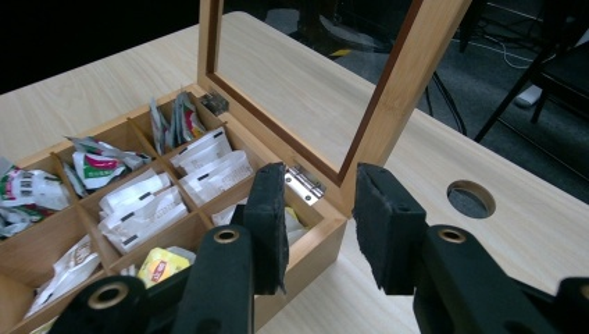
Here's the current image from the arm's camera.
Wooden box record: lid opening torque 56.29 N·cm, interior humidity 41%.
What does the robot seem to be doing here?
It seems to be opening or closing the lid of a wooden box.
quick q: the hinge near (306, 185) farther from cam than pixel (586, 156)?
no
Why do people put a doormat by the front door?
People use it to wipe dirt and water off their shoes before going inside.
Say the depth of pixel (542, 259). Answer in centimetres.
28.4
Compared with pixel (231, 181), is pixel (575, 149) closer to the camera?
no
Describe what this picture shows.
A black two-fingered gripper is near an open wooden box with a clear-windowed lid, its compartments holding assorted packets, on a light wood table.
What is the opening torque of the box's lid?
The lid's opening torque is 56.29 N·cm.
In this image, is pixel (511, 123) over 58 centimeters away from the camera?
yes
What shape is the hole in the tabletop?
Round
